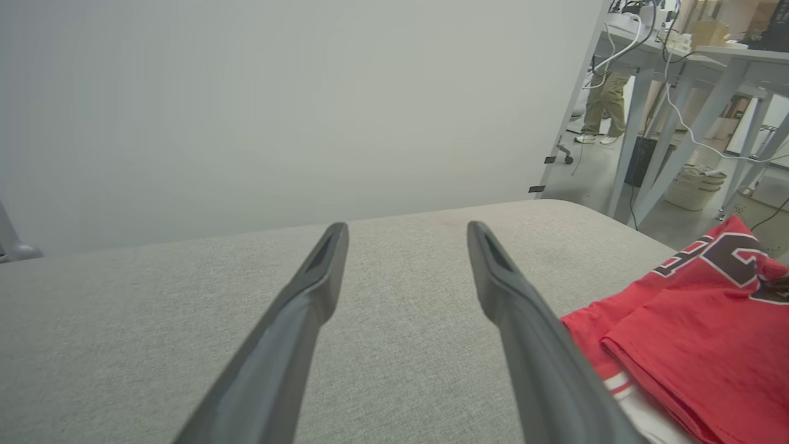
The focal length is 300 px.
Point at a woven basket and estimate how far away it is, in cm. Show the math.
Position in the image: (693, 185)
Edges: (683, 208), (706, 167)
Size in pixels = sqrt((706 - 683)^2 + (208 - 167)^2) = 47 px
Physical size: about 27.8 cm
Distance = focal length * physical size / size in pixels = 300 * 27.8 / 47 = 177.4 cm
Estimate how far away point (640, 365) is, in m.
0.231
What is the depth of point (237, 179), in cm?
57.2
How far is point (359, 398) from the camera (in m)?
0.210
